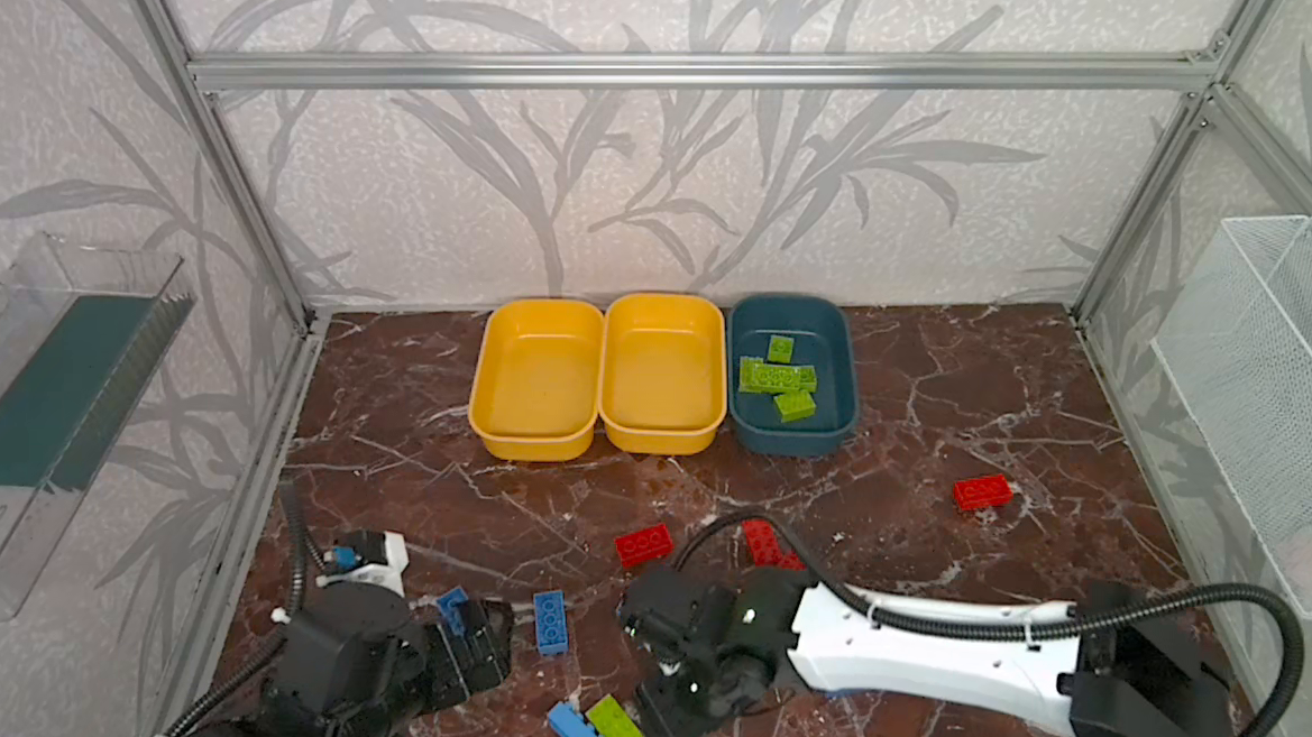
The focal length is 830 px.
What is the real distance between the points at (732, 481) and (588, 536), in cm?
19.6
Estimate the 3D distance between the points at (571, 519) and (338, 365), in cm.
43.0
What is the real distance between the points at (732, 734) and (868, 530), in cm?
29.7
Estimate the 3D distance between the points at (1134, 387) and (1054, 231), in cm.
24.9
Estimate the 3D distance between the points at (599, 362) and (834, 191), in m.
0.395
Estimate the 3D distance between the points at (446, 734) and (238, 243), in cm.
69.9
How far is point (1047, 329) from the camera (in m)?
1.219
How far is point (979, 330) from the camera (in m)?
1.213
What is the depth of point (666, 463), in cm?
106.6
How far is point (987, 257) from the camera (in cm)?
121.1
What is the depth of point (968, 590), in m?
0.952
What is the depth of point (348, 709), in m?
0.505
